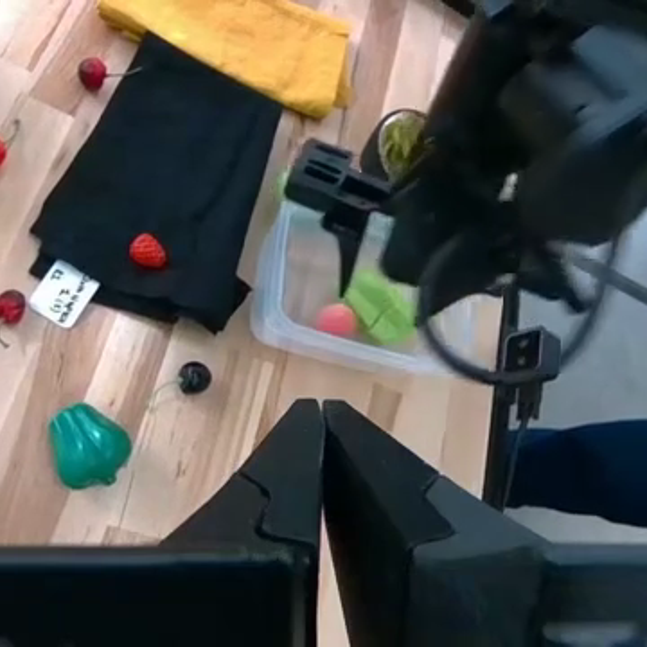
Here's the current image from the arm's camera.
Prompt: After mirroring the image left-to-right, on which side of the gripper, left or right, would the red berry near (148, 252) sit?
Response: right

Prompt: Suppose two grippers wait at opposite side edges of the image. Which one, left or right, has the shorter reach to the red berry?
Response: left

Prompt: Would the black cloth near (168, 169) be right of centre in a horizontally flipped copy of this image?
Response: yes

